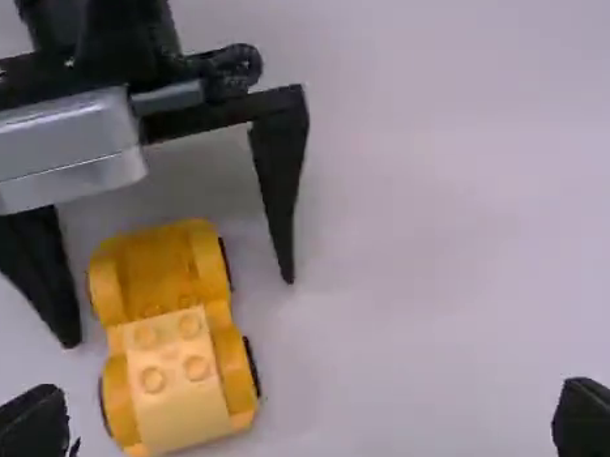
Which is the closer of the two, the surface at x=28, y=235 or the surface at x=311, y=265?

surface at x=28, y=235

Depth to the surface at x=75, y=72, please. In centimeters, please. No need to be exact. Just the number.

16

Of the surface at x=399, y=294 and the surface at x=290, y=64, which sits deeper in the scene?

surface at x=290, y=64

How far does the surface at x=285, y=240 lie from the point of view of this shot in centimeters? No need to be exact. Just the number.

22

